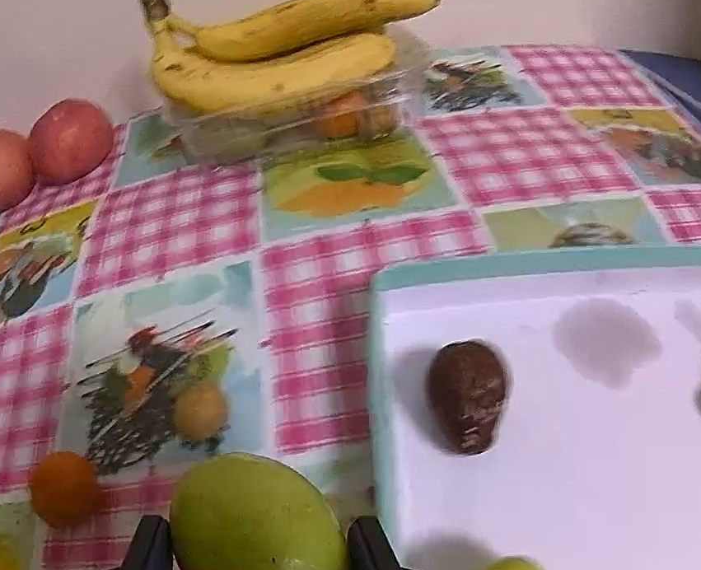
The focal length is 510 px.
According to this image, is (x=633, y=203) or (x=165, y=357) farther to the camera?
(x=633, y=203)

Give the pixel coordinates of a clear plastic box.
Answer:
(225, 134)

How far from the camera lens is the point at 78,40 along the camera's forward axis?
396 millimetres

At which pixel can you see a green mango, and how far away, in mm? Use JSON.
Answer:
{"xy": [262, 562], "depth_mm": 85}

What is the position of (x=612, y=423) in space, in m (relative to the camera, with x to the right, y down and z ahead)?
(0.118, 0.053, 0.196)

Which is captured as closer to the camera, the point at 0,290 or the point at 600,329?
the point at 600,329

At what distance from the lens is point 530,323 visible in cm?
23.4

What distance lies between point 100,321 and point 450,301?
0.197 meters

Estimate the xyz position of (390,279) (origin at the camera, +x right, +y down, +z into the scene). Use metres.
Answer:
(0.018, -0.003, 0.232)

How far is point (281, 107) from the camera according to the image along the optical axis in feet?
1.017

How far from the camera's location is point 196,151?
0.340 metres

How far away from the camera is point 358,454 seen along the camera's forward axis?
20.4cm

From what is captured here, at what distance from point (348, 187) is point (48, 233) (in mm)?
231

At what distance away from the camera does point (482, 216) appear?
0.919ft

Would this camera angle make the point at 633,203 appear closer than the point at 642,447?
No

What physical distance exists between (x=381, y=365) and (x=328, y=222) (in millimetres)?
113

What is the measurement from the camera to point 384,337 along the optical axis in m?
0.237

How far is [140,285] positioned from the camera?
0.283 m

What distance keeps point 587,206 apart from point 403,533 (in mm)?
215
